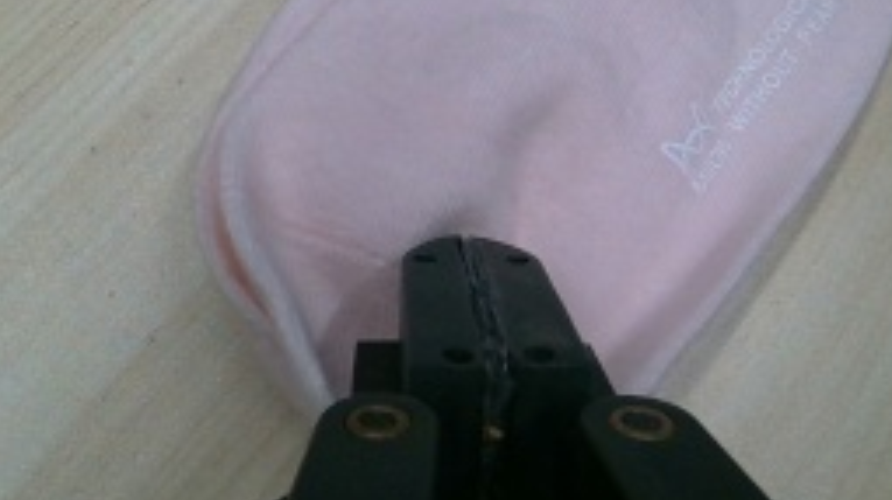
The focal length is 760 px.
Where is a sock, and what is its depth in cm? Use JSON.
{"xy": [564, 64], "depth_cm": 12.6}
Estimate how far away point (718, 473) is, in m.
0.067
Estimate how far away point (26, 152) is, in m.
0.119
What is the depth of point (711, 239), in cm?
12.3
